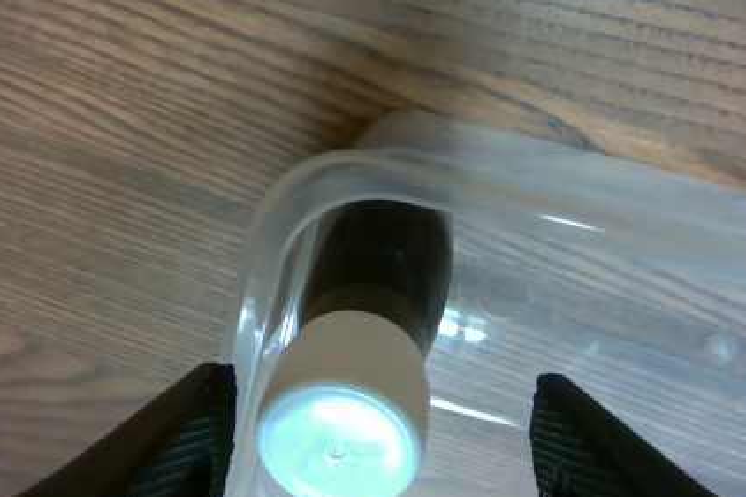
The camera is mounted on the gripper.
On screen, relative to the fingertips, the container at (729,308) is higher.
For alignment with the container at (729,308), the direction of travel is right.
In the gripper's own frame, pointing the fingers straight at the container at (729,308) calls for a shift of 12.8 cm right and 5.7 cm down.
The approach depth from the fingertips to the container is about 9.8 cm.
